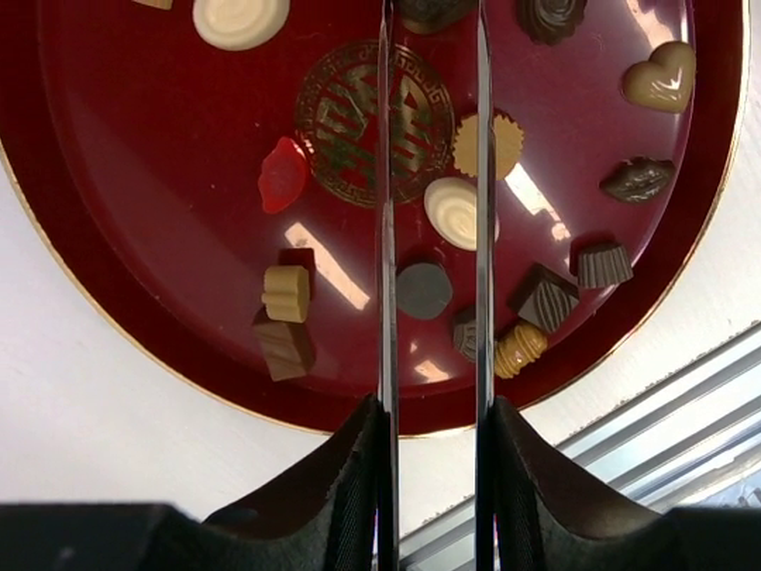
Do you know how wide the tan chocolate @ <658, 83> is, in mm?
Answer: 26 millimeters
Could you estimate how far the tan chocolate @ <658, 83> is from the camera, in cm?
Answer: 22.8 centimeters
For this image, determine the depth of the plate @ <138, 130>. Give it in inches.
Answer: 9.5 inches
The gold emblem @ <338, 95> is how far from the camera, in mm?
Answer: 236 millimeters
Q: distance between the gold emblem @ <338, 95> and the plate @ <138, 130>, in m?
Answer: 0.091 meters
